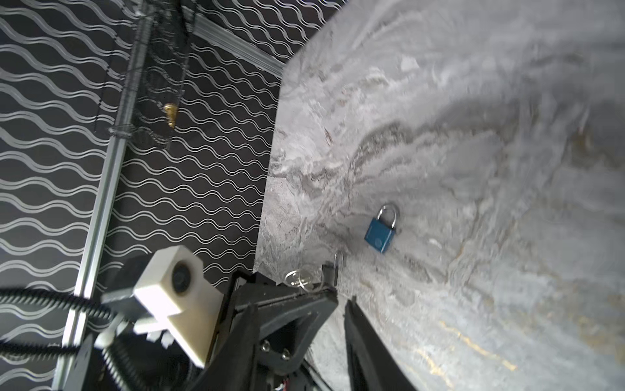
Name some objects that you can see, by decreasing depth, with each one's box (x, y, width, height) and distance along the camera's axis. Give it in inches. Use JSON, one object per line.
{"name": "small brass object", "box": [163, 103, 15, 25], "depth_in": 19.5}
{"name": "blue padlock", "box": [365, 204, 34, 49], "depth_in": 12.1}

